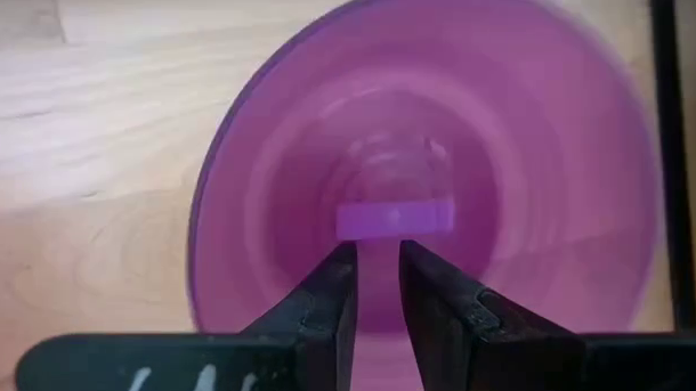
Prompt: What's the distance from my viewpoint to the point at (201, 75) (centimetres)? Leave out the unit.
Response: 11.0

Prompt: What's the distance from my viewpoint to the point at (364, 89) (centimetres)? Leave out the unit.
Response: 12.1

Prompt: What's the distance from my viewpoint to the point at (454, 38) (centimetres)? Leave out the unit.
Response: 12.5

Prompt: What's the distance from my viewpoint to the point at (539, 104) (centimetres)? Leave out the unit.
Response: 13.4

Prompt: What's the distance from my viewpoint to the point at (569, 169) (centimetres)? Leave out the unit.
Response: 13.8

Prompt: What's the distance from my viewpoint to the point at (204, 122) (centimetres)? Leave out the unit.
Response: 11.1

